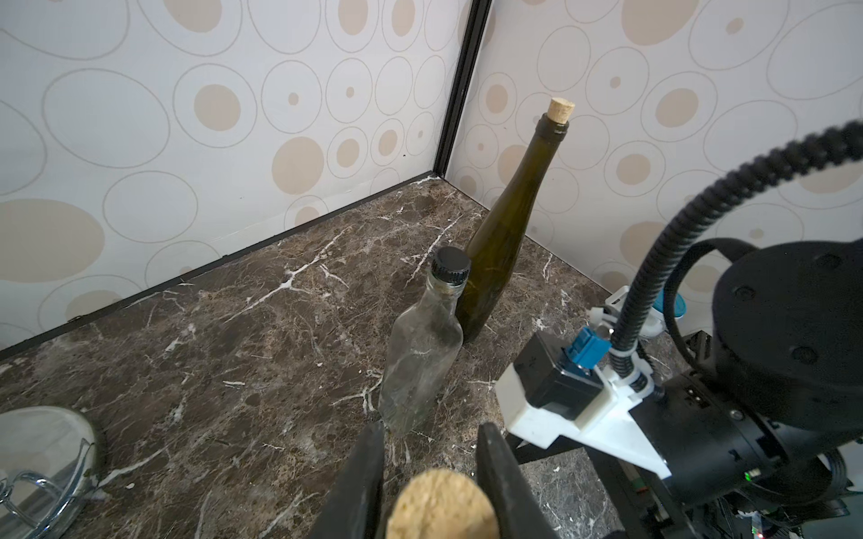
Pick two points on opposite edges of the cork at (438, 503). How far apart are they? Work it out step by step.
True size ≈ 2.0 cm
Endpoints: (394, 503), (491, 503)
Size in pixels = 491 - 394 = 97 px
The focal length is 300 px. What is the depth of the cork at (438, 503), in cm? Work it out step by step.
Distance = focal length · true size / size in pixels = 300 · 2.0 / 97 = 6.2 cm
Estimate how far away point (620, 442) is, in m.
0.161
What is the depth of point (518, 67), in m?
0.665
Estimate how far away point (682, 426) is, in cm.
16.9
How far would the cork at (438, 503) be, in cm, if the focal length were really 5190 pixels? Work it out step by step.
Distance = focal length · true size / size in pixels = 5190 · 2.0 / 97 = 107.0 cm
